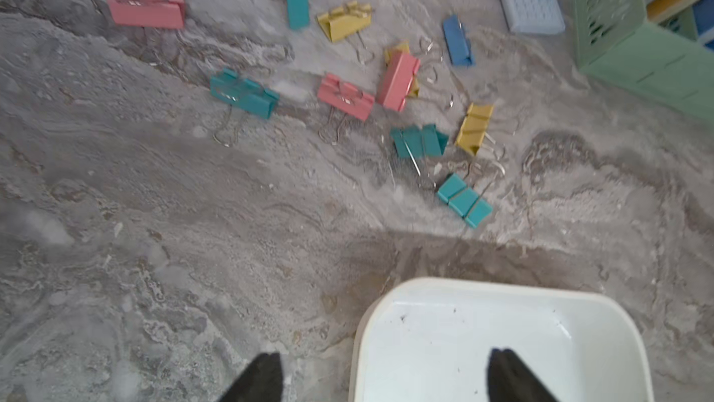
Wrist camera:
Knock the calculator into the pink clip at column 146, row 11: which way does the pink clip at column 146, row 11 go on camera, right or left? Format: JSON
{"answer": "left"}

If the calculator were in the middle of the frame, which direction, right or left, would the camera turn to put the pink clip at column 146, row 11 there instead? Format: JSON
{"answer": "left"}

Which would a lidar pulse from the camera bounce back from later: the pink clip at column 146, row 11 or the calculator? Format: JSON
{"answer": "the calculator"}

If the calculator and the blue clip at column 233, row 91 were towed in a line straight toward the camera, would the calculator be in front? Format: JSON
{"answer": "no"}

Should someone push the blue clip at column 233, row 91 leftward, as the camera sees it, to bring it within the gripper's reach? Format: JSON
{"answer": "no"}

